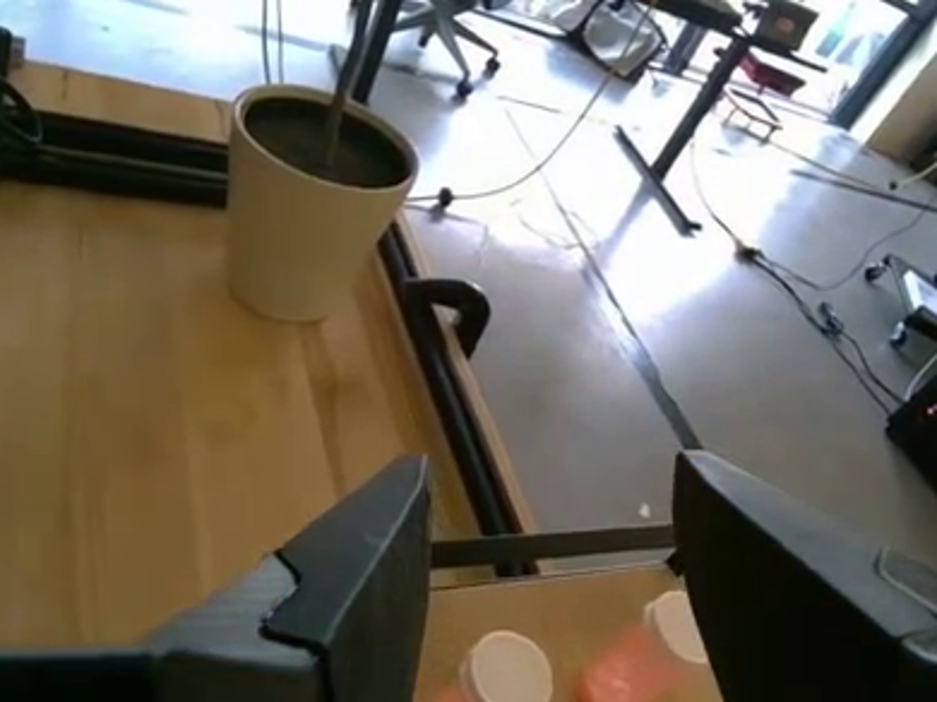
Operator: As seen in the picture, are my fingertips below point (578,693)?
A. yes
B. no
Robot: B
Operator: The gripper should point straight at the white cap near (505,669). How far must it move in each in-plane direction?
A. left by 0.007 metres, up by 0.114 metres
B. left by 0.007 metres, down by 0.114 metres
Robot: B
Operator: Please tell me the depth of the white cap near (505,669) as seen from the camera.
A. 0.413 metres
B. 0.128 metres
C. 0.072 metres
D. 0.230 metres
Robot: D
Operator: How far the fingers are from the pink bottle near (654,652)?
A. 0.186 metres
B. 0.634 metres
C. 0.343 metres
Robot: A
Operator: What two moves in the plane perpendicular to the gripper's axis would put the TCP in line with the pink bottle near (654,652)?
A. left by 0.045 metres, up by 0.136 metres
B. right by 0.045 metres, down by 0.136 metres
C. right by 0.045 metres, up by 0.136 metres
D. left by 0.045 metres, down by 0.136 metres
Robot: B
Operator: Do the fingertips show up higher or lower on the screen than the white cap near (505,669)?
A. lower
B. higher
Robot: B
